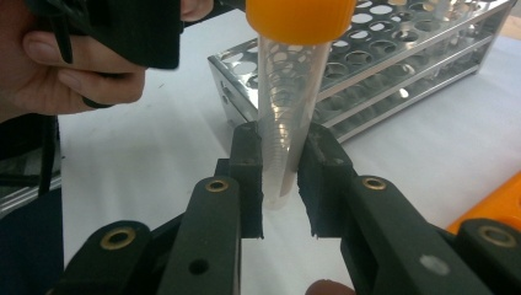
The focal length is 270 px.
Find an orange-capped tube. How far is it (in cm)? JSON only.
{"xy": [294, 21], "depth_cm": 5.2}
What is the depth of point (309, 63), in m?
0.062
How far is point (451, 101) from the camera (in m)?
0.251
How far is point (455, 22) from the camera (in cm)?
20.8
